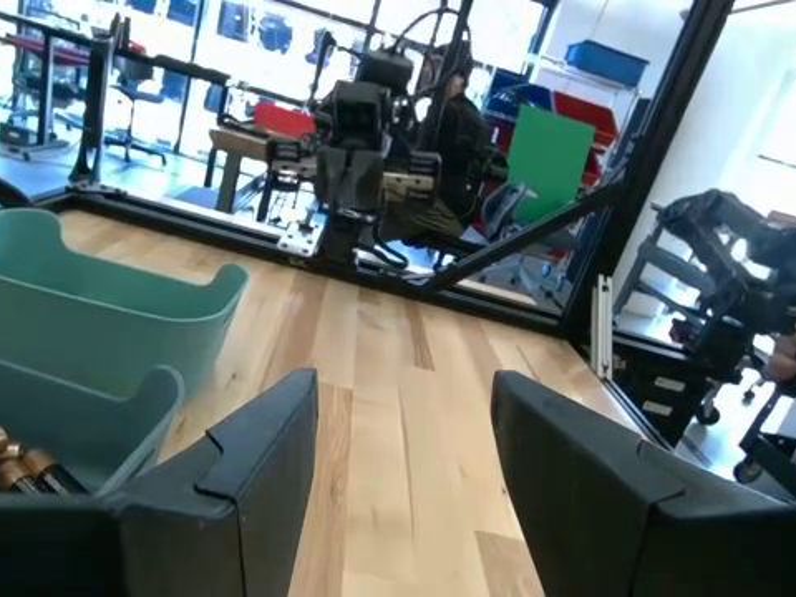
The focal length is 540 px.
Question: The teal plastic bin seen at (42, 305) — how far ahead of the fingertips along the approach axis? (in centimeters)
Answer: 20.6

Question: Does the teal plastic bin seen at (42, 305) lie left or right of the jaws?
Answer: left

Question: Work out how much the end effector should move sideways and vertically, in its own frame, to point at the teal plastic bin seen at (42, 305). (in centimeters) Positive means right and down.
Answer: -20.4, 5.6

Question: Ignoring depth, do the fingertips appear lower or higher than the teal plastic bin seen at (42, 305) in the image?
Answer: lower

